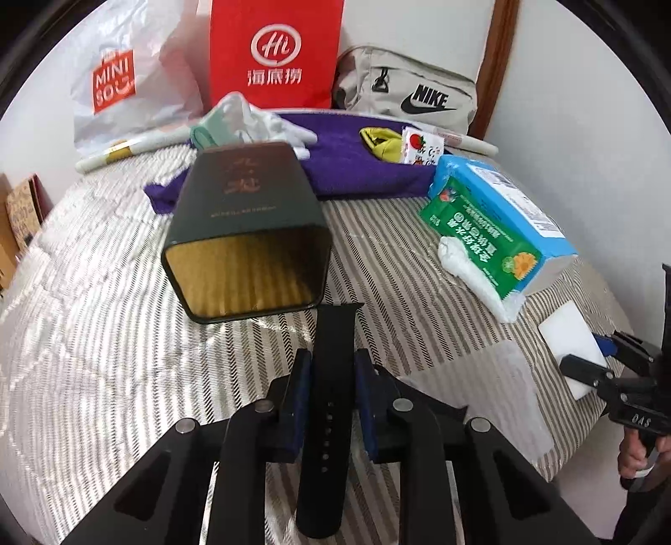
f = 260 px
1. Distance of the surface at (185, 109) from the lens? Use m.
0.298 meters
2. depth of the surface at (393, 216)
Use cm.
23.5 centimeters
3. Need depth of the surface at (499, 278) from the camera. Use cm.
17.3 centimeters
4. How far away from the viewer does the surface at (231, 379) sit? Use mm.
123 millimeters
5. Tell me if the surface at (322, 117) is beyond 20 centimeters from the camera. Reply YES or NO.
YES
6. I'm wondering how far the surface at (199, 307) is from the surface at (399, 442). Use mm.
118 millimeters
